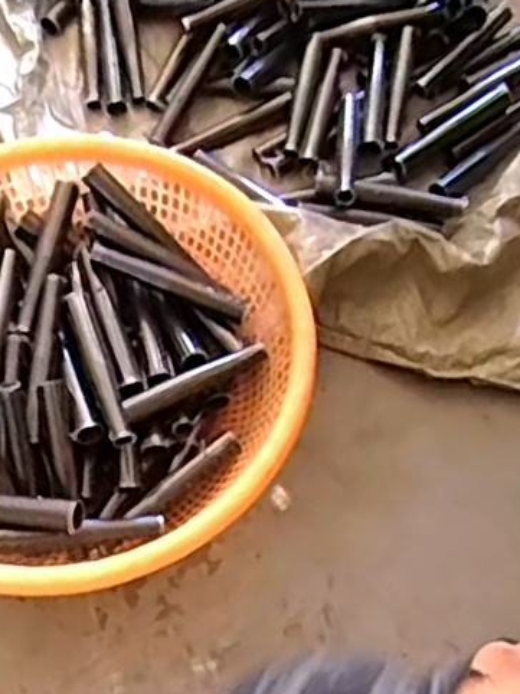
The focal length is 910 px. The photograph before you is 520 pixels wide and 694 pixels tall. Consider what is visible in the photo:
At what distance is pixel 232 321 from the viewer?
2.671 ft

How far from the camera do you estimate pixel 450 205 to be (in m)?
0.881

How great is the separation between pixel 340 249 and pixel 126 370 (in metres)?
0.216

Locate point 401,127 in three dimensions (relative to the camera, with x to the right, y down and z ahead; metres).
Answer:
(0.144, -0.225, 0.966)

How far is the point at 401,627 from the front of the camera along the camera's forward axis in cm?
75.7

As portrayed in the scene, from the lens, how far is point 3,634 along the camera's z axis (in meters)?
0.733

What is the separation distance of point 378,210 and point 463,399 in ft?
0.648

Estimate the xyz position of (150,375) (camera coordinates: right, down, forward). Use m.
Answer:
(-0.095, 0.025, 0.781)

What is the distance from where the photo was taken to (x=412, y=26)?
3.239 feet

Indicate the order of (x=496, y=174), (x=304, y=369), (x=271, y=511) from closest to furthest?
(x=304, y=369) < (x=271, y=511) < (x=496, y=174)

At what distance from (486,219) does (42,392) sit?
1.486 feet

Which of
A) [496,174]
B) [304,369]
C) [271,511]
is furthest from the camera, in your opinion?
[496,174]

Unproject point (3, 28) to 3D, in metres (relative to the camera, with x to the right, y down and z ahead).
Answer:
(-0.283, -0.351, 1.016)

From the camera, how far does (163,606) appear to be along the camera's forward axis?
0.756 meters

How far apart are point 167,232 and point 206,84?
0.230 m

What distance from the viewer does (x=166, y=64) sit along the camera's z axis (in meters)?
0.996

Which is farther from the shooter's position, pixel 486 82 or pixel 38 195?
pixel 486 82

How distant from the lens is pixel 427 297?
89.1 centimetres

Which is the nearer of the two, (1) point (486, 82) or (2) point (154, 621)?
(2) point (154, 621)

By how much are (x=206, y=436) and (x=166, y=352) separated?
0.085m

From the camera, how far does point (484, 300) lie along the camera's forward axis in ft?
2.884

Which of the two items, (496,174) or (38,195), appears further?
(496,174)

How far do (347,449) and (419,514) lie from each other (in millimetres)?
86
